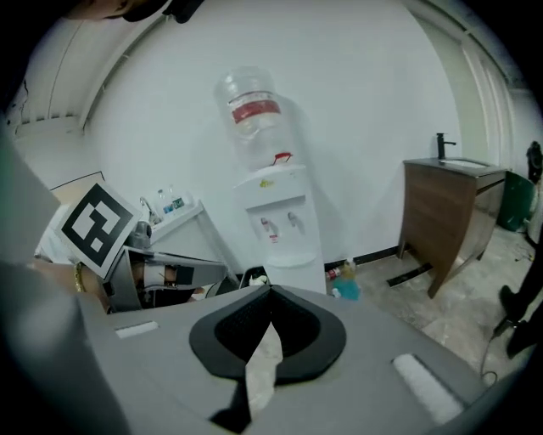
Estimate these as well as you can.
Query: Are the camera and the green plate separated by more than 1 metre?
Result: Can't see any green plate
